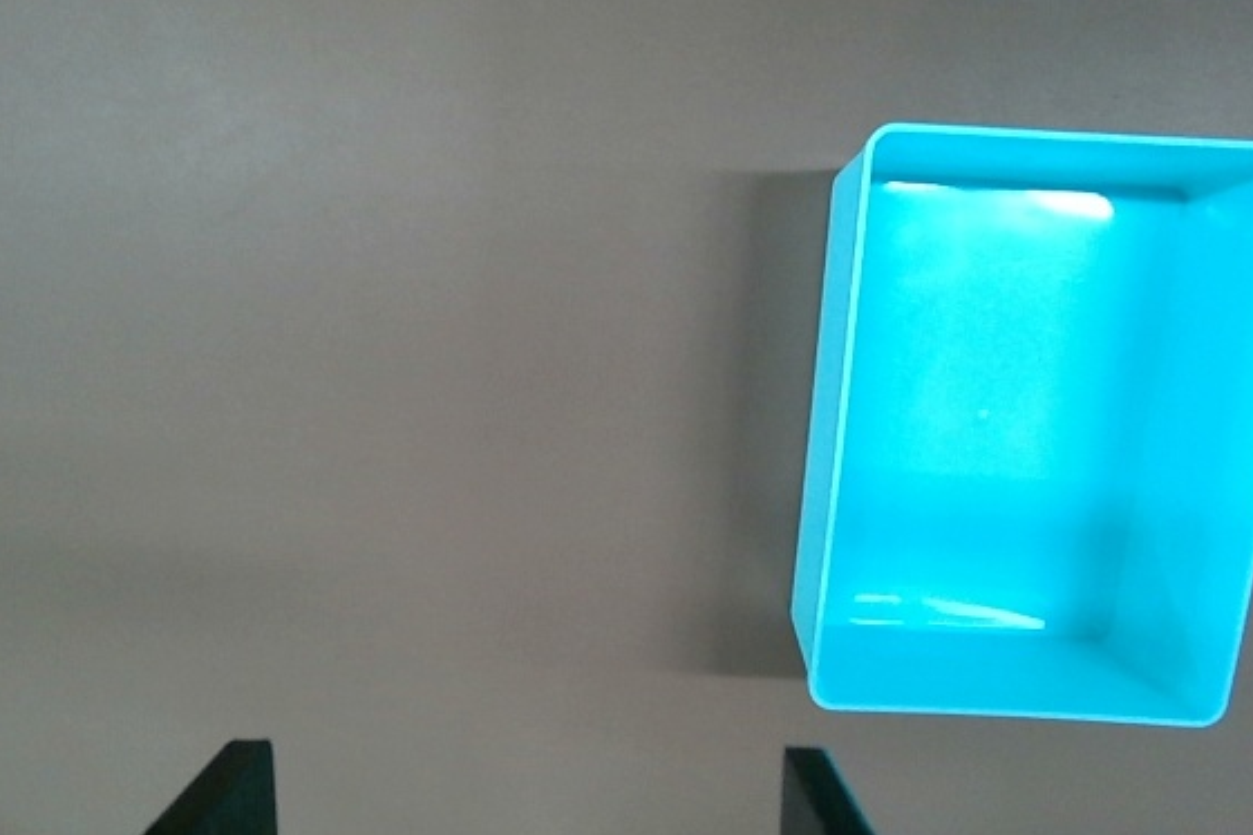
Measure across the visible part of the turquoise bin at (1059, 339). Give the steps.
True size ≈ 31.7 cm
Edges: (1033, 714), (1065, 133)
Size in the image = sqrt((1065 - 1033)^2 + (714 - 133)^2) = 582 px
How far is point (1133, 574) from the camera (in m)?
0.560
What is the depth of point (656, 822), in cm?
61.9
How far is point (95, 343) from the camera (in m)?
0.563
